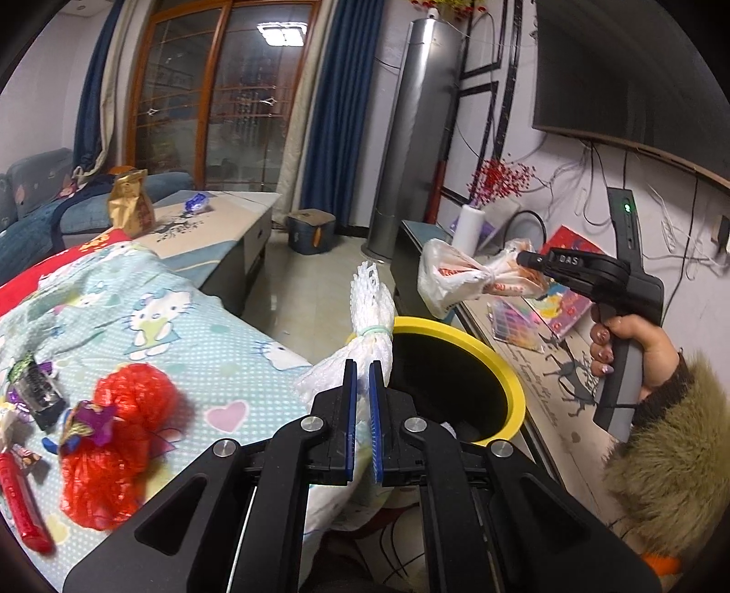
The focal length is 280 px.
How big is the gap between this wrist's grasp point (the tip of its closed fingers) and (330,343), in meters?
1.04

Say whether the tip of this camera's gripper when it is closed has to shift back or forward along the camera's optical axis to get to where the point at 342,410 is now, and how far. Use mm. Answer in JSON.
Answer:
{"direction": "back", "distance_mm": 47}

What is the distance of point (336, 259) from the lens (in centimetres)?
184.2

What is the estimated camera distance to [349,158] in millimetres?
1839

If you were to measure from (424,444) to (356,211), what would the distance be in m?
2.21

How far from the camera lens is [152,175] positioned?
1501mm

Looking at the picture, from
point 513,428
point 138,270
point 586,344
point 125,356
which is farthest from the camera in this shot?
point 586,344

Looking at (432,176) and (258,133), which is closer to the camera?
(432,176)

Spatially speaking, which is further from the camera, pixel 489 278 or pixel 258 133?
pixel 258 133

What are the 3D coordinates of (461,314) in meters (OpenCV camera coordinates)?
(0.267, 0.038, 0.734)

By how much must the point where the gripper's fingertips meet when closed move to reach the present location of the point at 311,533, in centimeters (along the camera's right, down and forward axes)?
(-3.6, 13.1, 1.4)

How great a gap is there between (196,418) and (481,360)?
1.364 ft

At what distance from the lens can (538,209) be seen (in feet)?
2.89

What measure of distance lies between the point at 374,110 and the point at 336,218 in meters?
0.90

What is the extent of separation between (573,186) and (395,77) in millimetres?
1628

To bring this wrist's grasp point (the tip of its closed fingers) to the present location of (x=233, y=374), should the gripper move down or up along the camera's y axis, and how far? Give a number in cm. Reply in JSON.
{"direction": "down", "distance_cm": 3.5}

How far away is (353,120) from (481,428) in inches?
77.75

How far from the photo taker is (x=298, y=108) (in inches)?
61.82

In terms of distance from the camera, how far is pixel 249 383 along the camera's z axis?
0.753 ft

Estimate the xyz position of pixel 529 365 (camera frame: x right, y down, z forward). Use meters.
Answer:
(0.369, 0.145, 0.529)

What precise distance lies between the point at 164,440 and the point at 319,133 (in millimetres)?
2011

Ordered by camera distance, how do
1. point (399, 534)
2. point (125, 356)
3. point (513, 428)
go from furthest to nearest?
point (399, 534) > point (513, 428) > point (125, 356)

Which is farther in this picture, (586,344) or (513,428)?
(586,344)

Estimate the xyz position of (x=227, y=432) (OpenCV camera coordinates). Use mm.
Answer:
(-107, 105, 185)

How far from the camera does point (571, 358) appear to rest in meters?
0.57

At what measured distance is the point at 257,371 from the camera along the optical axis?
246 millimetres

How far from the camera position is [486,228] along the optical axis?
110.7cm
